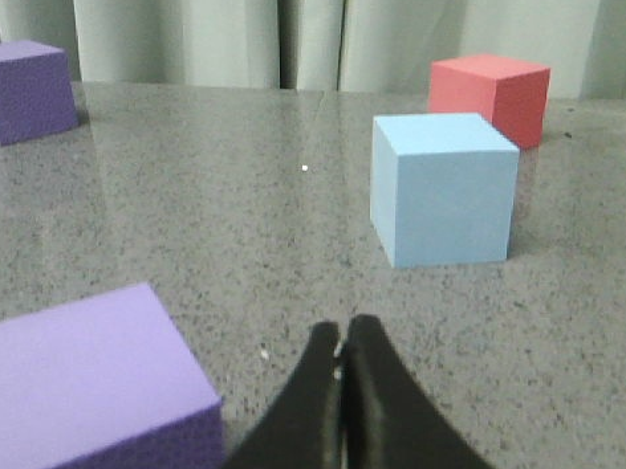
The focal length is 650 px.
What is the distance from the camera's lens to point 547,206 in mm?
390

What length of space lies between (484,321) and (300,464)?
8.87 inches

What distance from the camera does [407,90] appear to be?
0.625 meters

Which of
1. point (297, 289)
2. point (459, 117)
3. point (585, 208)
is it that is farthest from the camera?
point (585, 208)

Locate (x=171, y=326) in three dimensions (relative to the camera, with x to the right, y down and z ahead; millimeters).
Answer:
(-38, 25, 182)

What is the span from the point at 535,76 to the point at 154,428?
0.392 meters

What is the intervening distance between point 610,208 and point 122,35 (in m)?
0.475

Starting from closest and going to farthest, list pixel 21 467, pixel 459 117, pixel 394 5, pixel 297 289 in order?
pixel 21 467 → pixel 297 289 → pixel 459 117 → pixel 394 5

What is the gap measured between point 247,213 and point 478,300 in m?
0.146

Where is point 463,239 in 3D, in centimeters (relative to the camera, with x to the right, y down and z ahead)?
(7.5, 0.2, 32.5)

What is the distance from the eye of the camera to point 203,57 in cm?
63.5

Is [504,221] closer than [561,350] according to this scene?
No

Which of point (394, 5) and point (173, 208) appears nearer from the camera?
point (173, 208)

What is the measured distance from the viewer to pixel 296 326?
28.3 cm

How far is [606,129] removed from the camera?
1.697 feet

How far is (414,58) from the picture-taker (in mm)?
614

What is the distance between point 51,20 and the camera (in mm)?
656

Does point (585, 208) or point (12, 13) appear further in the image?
point (12, 13)

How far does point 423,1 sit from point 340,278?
370mm

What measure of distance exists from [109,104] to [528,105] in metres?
0.355

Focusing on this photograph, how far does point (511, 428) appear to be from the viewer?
0.753 feet

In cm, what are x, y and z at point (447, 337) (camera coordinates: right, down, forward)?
(5.7, 4.3, 27.5)

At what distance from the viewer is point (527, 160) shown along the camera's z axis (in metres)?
0.458
